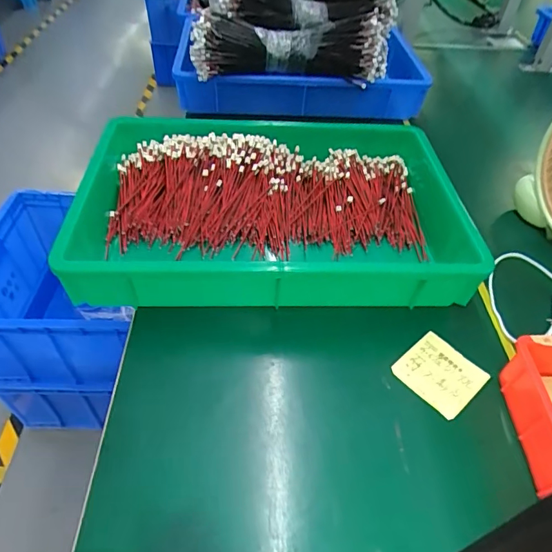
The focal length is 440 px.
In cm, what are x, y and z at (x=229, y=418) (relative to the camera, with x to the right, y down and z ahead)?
(-4.3, 12.9, 39.7)

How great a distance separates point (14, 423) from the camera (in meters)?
1.129

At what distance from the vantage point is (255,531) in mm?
333

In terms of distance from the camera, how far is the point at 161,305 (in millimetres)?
479

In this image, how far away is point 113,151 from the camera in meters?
0.605

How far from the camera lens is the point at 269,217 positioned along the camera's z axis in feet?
1.895

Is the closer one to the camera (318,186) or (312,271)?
(312,271)

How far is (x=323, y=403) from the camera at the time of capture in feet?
1.391

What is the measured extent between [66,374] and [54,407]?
0.190 m

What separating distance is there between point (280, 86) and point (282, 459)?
2.043ft

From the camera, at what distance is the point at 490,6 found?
1.276 metres

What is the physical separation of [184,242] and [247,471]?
0.284 meters

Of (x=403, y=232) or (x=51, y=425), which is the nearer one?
(x=403, y=232)

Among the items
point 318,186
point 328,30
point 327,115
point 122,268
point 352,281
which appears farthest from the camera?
point 327,115

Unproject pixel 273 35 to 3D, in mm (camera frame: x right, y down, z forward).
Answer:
(-4, -409, 742)

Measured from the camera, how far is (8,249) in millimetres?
1047

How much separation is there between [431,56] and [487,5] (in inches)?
15.71

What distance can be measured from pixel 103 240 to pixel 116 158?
0.132 m

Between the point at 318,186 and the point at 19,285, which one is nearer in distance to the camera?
the point at 318,186

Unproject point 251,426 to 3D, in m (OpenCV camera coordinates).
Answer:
(-0.022, 0.135, 0.392)

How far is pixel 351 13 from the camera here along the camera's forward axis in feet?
2.301

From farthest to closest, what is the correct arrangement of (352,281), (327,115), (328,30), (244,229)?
(327,115)
(328,30)
(244,229)
(352,281)

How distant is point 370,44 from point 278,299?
49.9 centimetres
